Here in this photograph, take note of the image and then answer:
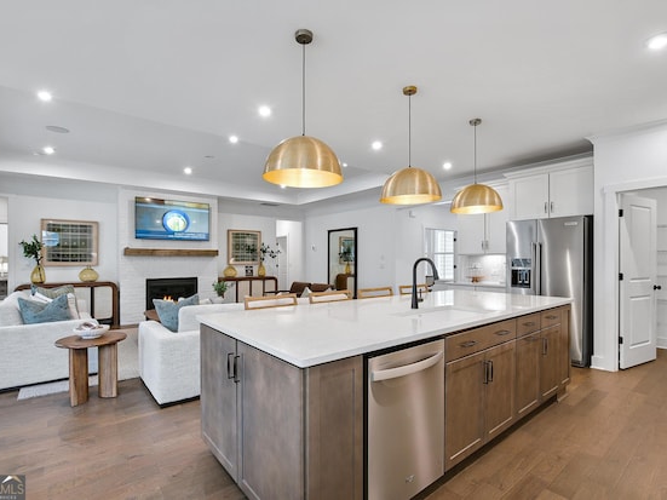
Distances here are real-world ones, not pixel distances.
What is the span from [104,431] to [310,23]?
3124mm

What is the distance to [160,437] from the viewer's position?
254 centimetres

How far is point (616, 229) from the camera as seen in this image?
3.97 m

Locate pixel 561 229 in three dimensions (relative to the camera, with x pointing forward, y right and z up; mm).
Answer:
(4325, 2773, 251)

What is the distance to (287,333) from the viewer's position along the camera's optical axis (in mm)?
1812

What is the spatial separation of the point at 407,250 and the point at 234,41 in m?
5.49

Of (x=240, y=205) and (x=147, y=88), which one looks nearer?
(x=147, y=88)

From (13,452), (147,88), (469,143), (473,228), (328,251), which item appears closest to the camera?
(13,452)

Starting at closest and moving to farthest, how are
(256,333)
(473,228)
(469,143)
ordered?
(256,333) < (469,143) < (473,228)

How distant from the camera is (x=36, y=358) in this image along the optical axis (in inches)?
139

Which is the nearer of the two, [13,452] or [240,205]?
[13,452]

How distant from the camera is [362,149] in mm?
4581

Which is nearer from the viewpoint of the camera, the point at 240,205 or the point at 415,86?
the point at 415,86

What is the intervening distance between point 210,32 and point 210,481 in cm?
268

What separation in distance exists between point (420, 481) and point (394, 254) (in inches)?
221

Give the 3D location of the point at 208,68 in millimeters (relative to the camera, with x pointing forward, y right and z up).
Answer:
(2674, -925, 1350)

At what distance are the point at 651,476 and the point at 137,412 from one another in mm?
3587

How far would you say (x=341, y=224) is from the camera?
864 centimetres

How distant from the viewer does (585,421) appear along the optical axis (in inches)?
108

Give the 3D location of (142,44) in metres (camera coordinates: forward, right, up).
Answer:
(2.36, -1.25, 1.35)

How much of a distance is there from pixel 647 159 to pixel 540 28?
2.61 meters

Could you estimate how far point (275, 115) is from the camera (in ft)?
11.6

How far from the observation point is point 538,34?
2251mm
